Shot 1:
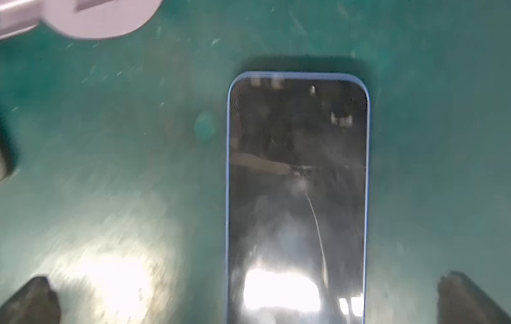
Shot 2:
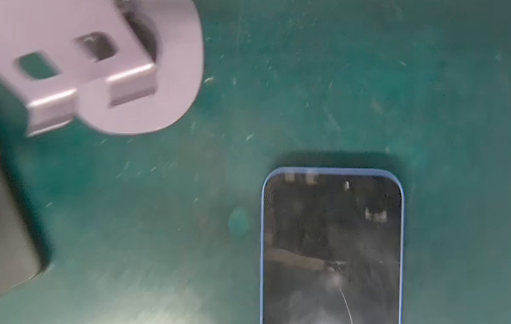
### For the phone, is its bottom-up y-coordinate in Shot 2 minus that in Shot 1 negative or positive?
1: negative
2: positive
1

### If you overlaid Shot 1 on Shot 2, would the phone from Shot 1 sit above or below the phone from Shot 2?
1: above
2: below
1

